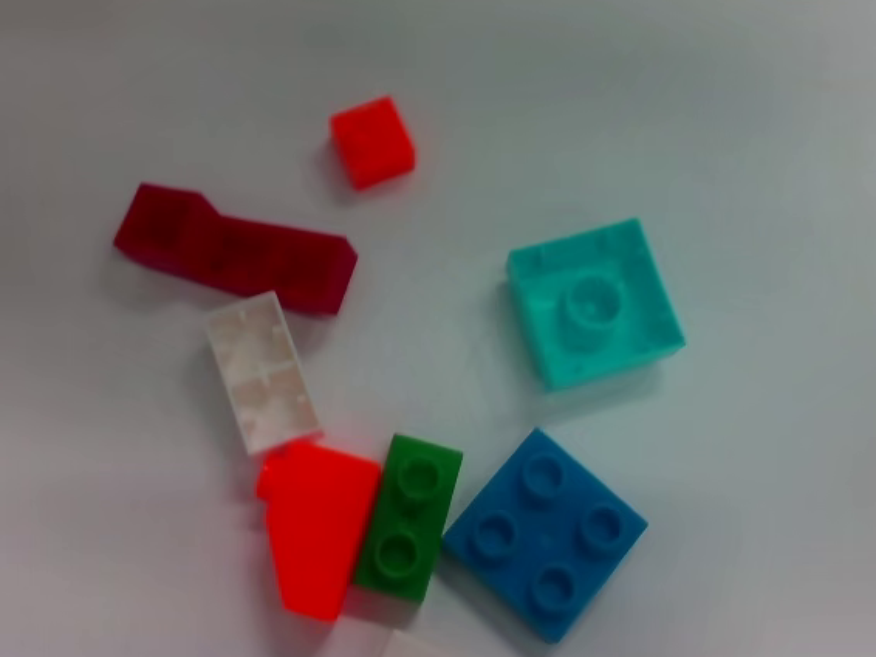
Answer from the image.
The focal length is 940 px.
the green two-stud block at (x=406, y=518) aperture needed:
0.6 inches
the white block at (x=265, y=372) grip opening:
0.6 inches
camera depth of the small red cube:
8.6 inches
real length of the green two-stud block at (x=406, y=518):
1.2 inches
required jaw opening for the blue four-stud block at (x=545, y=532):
1.2 inches
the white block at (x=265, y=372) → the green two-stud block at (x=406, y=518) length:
1.6 inches
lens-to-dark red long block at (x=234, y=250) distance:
8.1 inches
